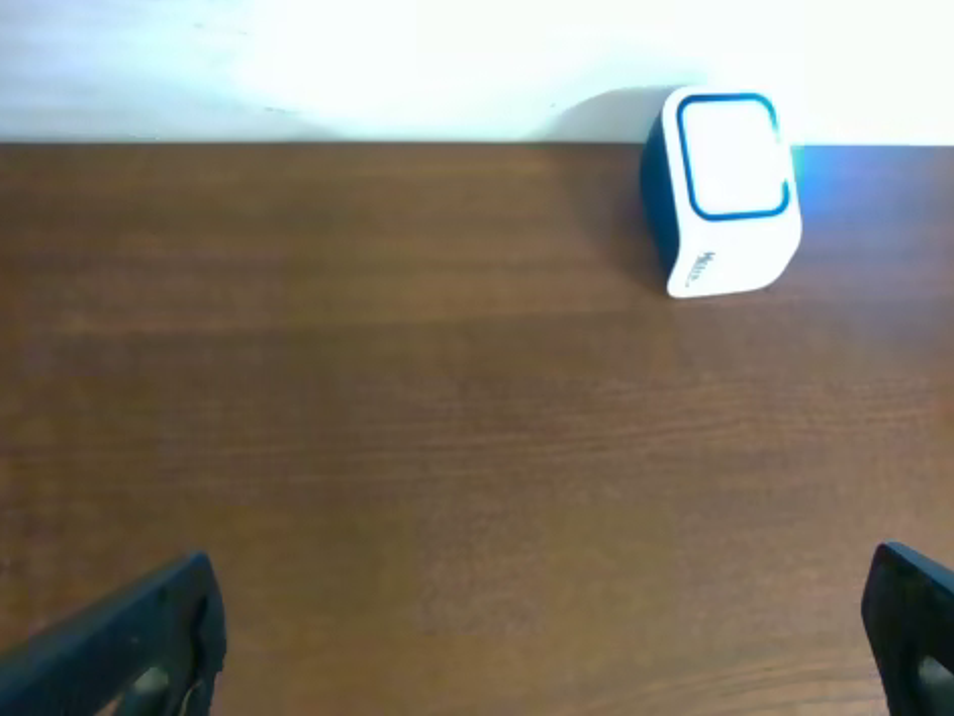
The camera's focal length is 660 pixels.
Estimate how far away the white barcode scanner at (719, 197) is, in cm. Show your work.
Actual span ~ 14.2 cm
Endpoints: (704, 89), (733, 291)
Span in pixels = sqrt((733 - 704)**2 + (291 - 89)**2) = 204 px
Distance from the camera = focal length * actual span / span in pixels = 660 * 14.2 / 204 = 45.9 cm
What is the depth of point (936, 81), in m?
0.518
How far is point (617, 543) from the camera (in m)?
0.403
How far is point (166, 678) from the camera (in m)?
0.087
